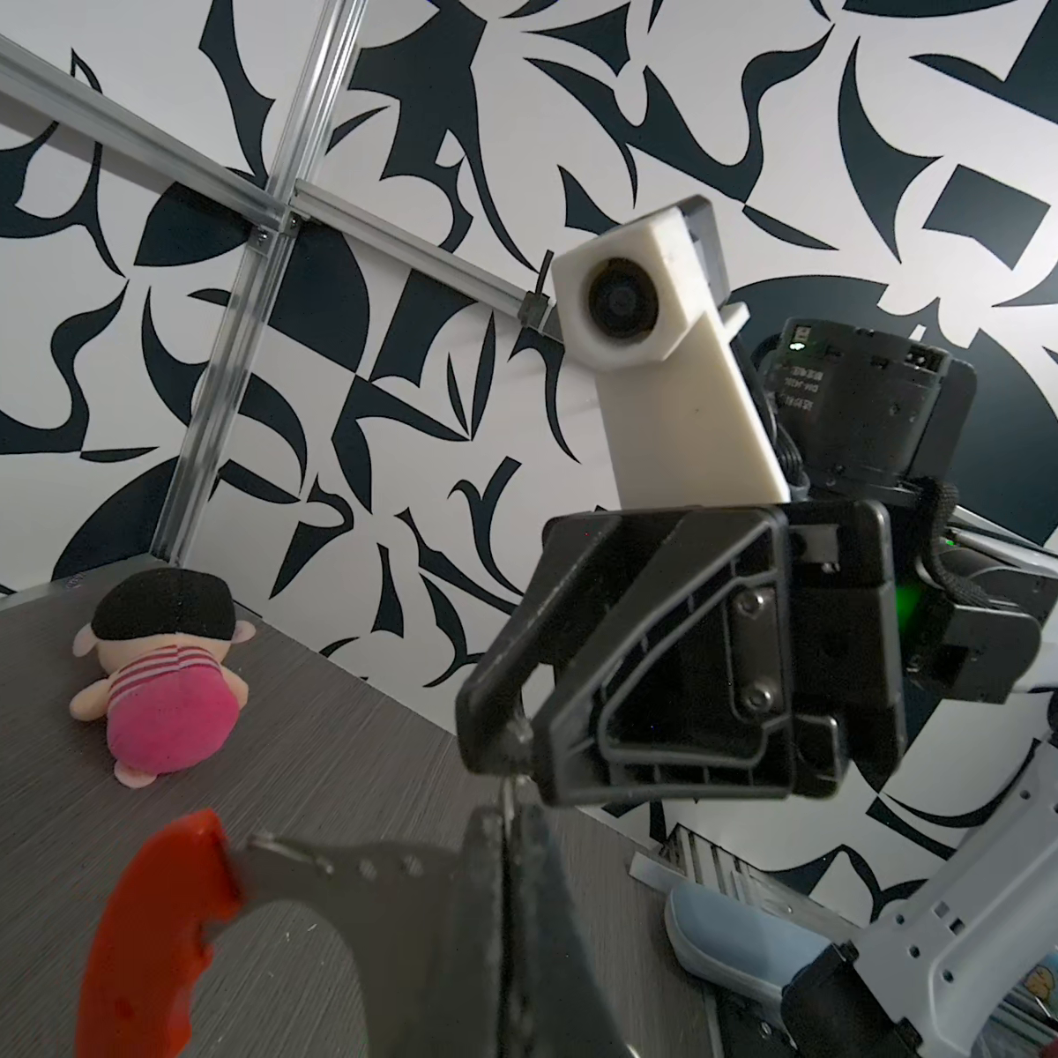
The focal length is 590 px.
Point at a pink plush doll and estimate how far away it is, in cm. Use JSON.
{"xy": [167, 629], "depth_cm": 50.9}
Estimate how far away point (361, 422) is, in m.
0.727
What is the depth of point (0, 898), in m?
0.349
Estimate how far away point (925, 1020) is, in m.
0.358
